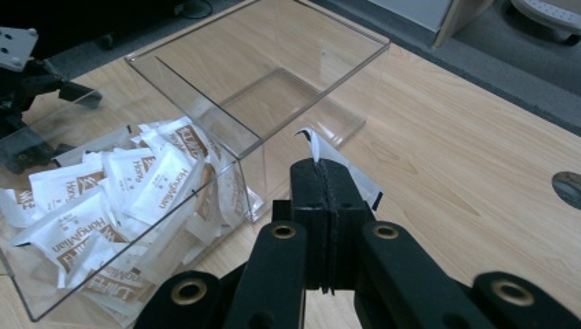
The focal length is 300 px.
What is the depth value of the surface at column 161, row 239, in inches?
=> 8.2 inches
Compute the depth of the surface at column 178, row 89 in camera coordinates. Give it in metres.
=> 0.256 metres
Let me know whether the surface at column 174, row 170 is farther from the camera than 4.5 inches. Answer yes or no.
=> yes
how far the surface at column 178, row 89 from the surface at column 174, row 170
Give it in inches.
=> 2.7 inches
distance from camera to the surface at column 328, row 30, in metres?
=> 0.320 metres
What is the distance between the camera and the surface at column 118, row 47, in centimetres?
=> 136.2 centimetres
